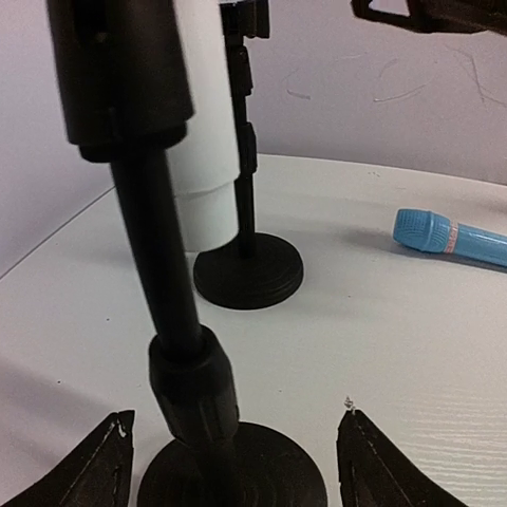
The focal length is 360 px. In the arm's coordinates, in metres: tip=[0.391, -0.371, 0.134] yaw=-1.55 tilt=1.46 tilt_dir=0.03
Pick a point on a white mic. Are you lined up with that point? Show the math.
White mic: pixel (204, 158)
Spot straight below the gripper: below the picture
Offset right in the picture ≈ -0.004 m
Offset up in the picture ≈ 0.044 m
Picture right, in the arm's axes = (cos(yaw), sin(yaw)) = (cos(-1.55), sin(-1.55)) = (0.021, -1.000)
Picture up, in the arm's axes = (-sin(yaw), cos(yaw)) = (1.000, 0.021)
Move = offset right × picture right + offset up × picture up = -0.004 × (0.021, -1.000) + 0.044 × (1.000, 0.021) = (0.044, 0.005) m
Target = tip + move = (0.391, -0.371) + (0.044, 0.005) = (0.435, -0.366) m
Length of the move = √(0.044² + 0.005²) = 0.044 m
Lined up (within 0.02 m)? 0.044 ≥ 0.02, so no
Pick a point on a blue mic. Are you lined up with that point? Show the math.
Blue mic: pixel (479, 243)
Spot straight below the gripper: below the picture
Offset right in the picture ≈ 0.256 m
Offset up in the picture ≈ 0.233 m
Picture right, in the arm's axes = (cos(yaw), sin(yaw)) = (cos(-1.55), sin(-1.55)) = (0.021, -1.000)
Picture up, in the arm's axes = (-sin(yaw), cos(yaw)) = (1.000, 0.021)
Move = offset right × picture right + offset up × picture up = 0.256 × (0.021, -1.000) + 0.233 × (1.000, 0.021) = (0.238, -0.251) m
Target = tip + move = (0.391, -0.371) + (0.238, -0.251) = (0.629, -0.622) m
Length of the move = √(0.238² + (-0.251)²) = 0.346 m
Lined up (within 0.02 m)? 0.346 ≥ 0.02, so no
